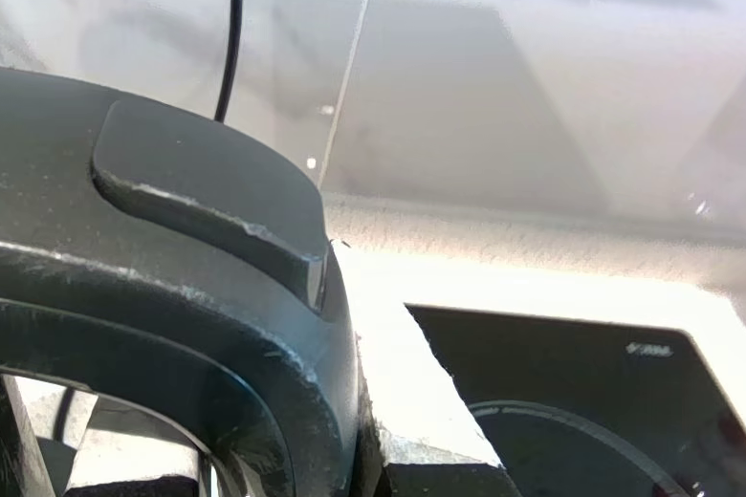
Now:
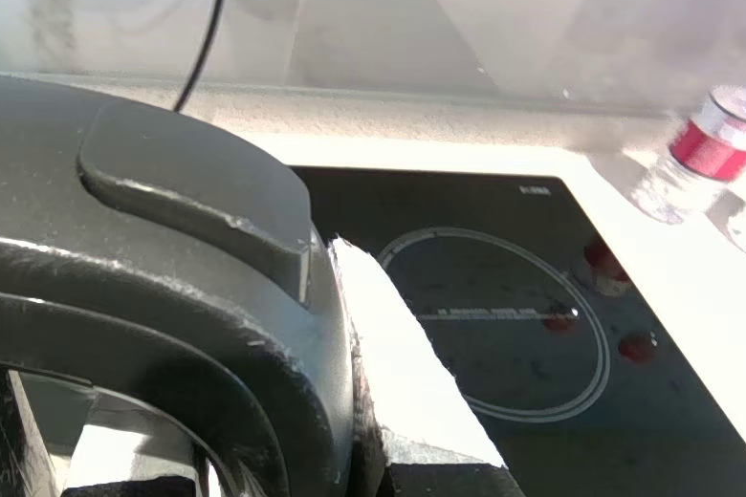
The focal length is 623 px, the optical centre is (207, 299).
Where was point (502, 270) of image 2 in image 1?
[592, 466]
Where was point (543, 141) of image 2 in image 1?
[668, 275]
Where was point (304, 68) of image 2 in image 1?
[344, 174]
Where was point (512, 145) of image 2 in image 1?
[622, 278]
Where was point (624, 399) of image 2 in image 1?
out of view
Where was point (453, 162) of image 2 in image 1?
[539, 296]
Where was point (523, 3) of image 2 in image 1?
[648, 107]
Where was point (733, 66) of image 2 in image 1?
out of view
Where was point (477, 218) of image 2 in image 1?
[564, 383]
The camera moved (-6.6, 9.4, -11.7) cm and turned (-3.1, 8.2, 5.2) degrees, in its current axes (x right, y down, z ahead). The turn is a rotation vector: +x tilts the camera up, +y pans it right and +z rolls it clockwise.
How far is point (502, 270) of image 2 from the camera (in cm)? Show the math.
Same point in image 1: (592, 466)
Lens distortion: small
Without the rotation = (592, 466) rotated by (3.1, -8.2, -5.2) degrees = (485, 391)
Disparity in y = 391 − 270 = 121 px
Pixels from centre = 391 − 299 = 92 px
Depth = (focal length × move down − pixels from centre × move ahead) / disparity = (623 × 9.4 − 92 × (-11.7)) / 121 = (5856.2 − (-1076.4)) / 121 = 6932.6 / 121 = 57.3 cm
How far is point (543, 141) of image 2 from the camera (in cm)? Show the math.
Same point in image 1: (668, 275)
Lens distortion: small
Without the rotation = (668, 275) rotated by (3.1, -8.2, -5.2) degrees = (539, 210)
Disparity in y = 210 − 141 = 69 px
Pixels from centre = 210 − 299 = -89 px
Depth = (focal length × move down − pixels from centre × move ahead) / disparity = (623 × 9.4 − (-89) × (-11.7)) / 69 = (5856.2 − 1041.3) / 69 = 4814.9 / 69 = 69.8 cm
